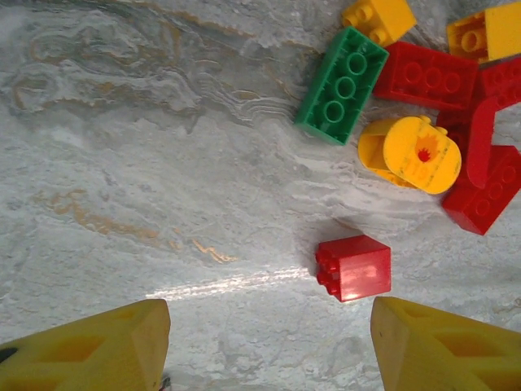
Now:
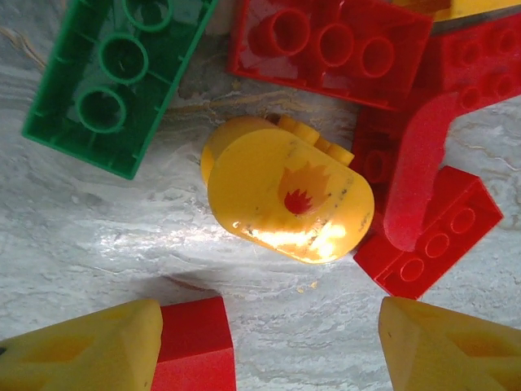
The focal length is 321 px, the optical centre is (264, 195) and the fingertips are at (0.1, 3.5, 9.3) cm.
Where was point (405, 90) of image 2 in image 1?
[468, 98]
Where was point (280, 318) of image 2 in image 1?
[398, 254]
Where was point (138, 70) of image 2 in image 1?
[350, 92]
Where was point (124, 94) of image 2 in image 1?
[340, 104]
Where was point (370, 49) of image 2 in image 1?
[449, 78]
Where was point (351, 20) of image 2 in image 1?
[439, 66]
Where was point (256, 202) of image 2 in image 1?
[405, 154]
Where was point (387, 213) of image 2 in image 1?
[468, 164]
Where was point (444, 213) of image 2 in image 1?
[497, 169]
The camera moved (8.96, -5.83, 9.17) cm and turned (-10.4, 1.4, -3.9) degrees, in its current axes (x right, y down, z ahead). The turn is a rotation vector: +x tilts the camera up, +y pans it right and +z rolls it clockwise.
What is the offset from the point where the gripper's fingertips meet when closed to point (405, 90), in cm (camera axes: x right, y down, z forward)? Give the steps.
In image 1: (468, 98)
Lens distortion: small
Without the rotation = (468, 98) rotated by (10.4, -1.4, 3.9) degrees = (480, 47)
Parallax in x = 480 - 405 = 75 px
Pixels from centre = 480 - 264 = 216 px
Depth = (focal length × move right - pixels from centre × move ahead) / parallax = (321 × 8.96 - 216 × 9.17) / 75 = (2876.16 - 1980.72) / 75 = 895.44 / 75 = 11.9 cm
Right of the camera = (x - centre x) × depth / focal length = (405 - 264) × 11.9 / 321 = 5.2 cm
Down from the camera = (y - centre y) × depth / focal length = (90 - 195) × 11.9 / 321 = -3.9 cm
From the fingertips = (right, down, depth) - fingertips = (5.2, -3.9, 11.9) - (0.1, 3.5, 9.3) = (5.1, -7.4, 2.6) cm
Is that point where the fingertips would close? no
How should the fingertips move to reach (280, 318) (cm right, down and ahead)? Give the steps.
In image 1: (398, 254)
Lens distortion: small
Without the rotation = (398, 254) rotated by (10.4, -1.4, 3.9) degrees = (384, 203)
Parallax in y = 203 - 318 = -115 px
Pixels from centre = 203 - 195 = 8 px
Depth = (focal length × move down - pixels from centre × move ahead) / parallax = (321 × (-5.83) - 8 × 9.17) / (-115) = (-1871.43 - 73.36) / (-115) = -1944.79 / (-115) = 16.9 cm
Right of the camera = (x - centre x) × depth / focal length = (280 - 264) × 16.9 / 321 = 0.8 cm
Down from the camera = (y - centre y) × depth / focal length = (318 - 195) × 16.9 / 321 = 6.5 cm
From the fingertips = (right, down, depth) - fingertips = (0.8, 6.5, 16.9) - (0.1, 3.5, 9.3) = (0.7, 3.0, 7.6) cm
Is that point where the fingertips would close? no
